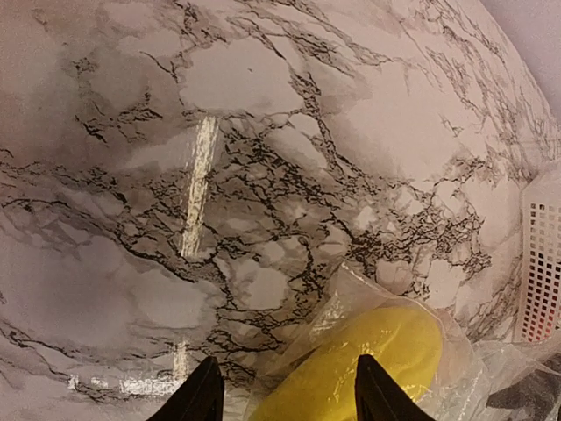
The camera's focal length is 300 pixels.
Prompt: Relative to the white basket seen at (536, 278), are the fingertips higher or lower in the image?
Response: lower

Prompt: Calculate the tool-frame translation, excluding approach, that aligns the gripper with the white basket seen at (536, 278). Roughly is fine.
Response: 0.32 meters right, 0.10 meters down

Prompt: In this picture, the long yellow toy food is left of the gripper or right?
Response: right

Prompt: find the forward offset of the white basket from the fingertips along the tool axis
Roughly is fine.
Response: 0.16 meters

